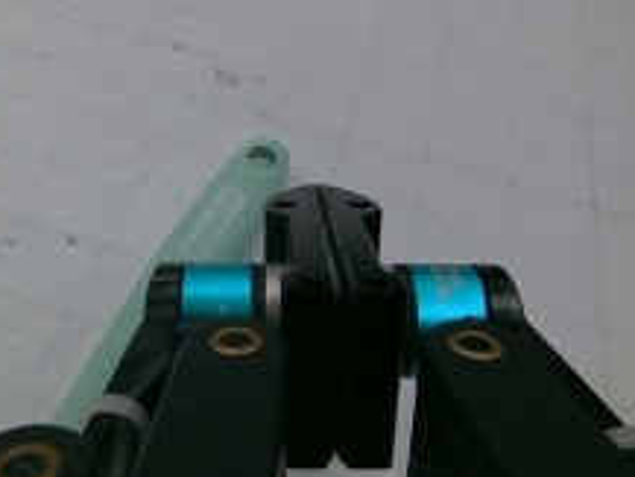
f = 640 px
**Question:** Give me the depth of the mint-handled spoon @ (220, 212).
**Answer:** approximately 15.2 centimetres

